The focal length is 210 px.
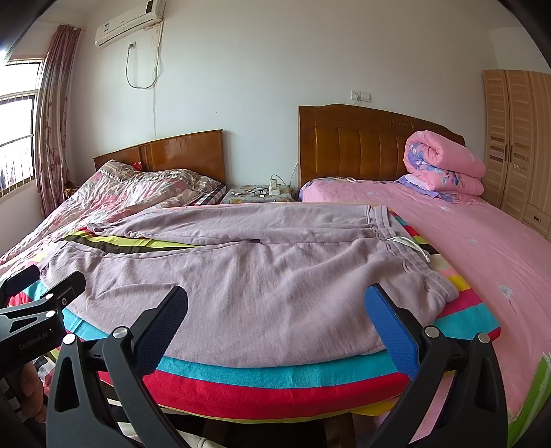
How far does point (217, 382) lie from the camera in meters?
0.17

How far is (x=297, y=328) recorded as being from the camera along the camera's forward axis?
0.750 feet

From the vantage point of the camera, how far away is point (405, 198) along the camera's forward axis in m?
1.08

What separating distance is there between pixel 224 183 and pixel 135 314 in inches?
60.70

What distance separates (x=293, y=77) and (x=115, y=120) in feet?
5.57

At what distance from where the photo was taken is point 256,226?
49.2cm

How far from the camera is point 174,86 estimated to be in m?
1.33

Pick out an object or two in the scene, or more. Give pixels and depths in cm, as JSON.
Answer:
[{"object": "waistband", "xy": [418, 272], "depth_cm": 28.3}]

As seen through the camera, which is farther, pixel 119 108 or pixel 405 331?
pixel 119 108

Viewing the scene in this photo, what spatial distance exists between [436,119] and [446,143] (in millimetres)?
829

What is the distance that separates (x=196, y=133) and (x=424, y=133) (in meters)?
1.74

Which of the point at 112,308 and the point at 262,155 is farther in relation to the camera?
the point at 262,155

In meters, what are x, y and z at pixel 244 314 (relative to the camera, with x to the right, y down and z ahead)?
(-0.044, 0.111, 0.257)

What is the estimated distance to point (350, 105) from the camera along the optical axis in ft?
4.65

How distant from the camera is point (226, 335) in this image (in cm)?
22.6

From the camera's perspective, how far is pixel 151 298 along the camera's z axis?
10.95 inches

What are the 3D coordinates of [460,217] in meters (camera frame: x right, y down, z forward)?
(0.962, -0.063, 0.812)
